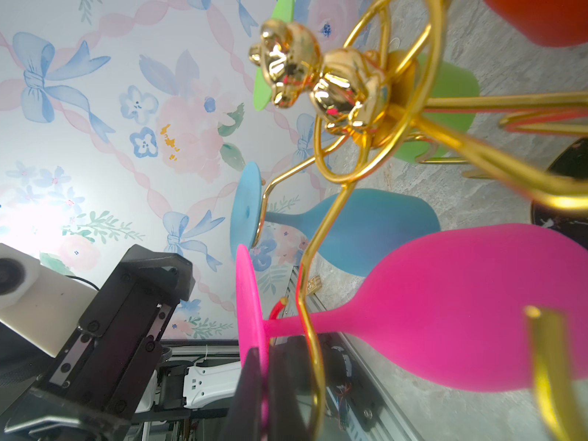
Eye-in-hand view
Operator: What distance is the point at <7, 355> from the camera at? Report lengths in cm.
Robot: 17.4
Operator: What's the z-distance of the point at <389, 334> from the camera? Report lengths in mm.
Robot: 124
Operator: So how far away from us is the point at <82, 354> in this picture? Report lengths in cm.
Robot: 16.0
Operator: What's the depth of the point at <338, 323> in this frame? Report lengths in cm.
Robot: 12.4
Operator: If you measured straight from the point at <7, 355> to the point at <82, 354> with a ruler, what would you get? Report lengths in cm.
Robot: 8.6
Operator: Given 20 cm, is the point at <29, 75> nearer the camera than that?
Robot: No
